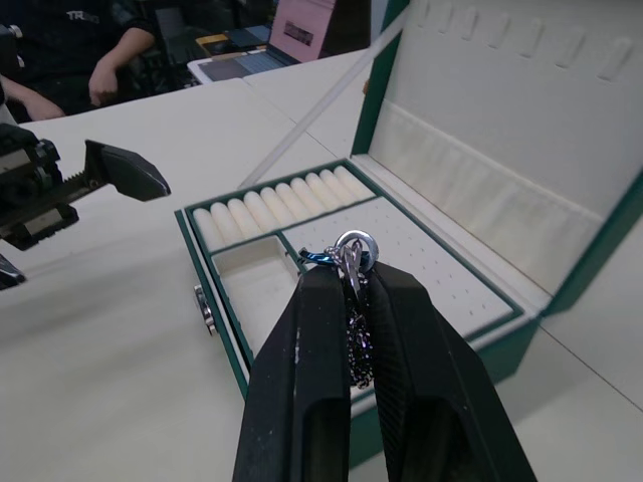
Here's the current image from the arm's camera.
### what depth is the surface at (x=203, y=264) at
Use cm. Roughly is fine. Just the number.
27

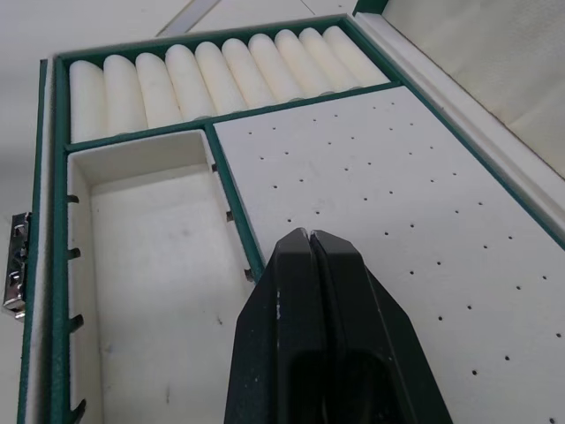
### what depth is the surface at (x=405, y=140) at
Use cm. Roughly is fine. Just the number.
13

